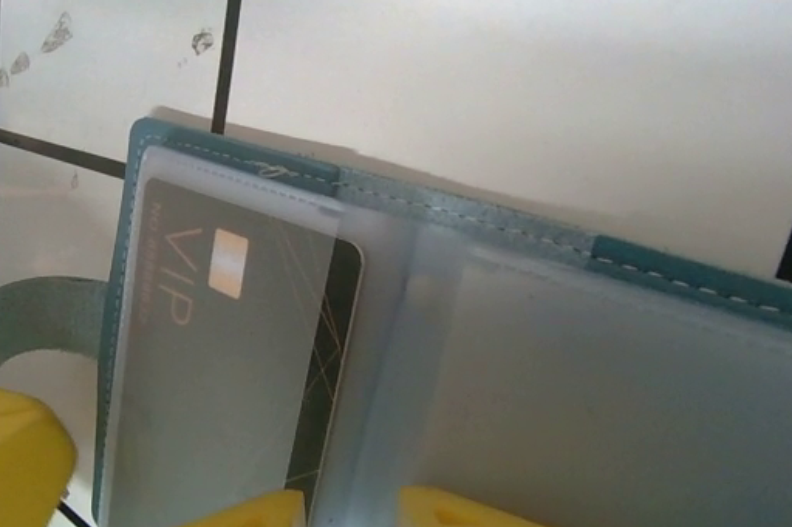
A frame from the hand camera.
(1) Which half of the photo should I crop off to remove the part of the card holder near <710, 288>, right or left?
Solution: right
(2) Would nudging the camera rightward bring the card holder near <710, 288> closer to the middle of the view?
Solution: yes
